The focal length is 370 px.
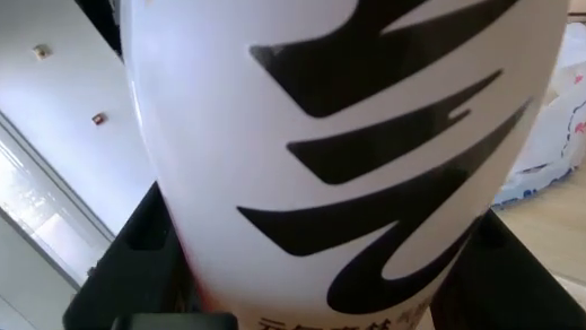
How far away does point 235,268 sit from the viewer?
2.70 inches

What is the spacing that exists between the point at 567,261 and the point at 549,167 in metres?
0.096

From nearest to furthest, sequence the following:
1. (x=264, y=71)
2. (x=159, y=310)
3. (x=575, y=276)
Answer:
(x=264, y=71), (x=159, y=310), (x=575, y=276)

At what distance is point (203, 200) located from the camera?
0.061 meters

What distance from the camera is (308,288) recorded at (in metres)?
0.069

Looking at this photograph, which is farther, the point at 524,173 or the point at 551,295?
the point at 524,173

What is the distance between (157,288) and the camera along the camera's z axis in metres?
0.070

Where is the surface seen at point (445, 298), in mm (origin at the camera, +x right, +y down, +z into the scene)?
(34, 30, 84)

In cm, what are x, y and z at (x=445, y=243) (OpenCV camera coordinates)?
(2.7, 1.4, 6.8)

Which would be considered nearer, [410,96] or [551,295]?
[410,96]

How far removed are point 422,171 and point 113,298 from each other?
0.194ft

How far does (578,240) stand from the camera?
0.329 meters

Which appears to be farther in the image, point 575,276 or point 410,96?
point 575,276

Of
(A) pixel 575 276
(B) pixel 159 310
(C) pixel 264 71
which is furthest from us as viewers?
(A) pixel 575 276

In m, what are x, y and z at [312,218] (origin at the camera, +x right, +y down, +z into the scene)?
(0.003, 0.008, 0.059)

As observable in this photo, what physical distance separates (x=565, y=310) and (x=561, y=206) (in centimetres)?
36.1

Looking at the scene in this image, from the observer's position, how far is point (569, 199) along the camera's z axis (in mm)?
365

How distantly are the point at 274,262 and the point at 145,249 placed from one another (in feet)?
0.110

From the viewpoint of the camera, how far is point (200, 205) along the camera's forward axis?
6.2 cm

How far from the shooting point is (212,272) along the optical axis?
0.073 m

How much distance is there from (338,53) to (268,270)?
0.040m

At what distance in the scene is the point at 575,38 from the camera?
0.373m
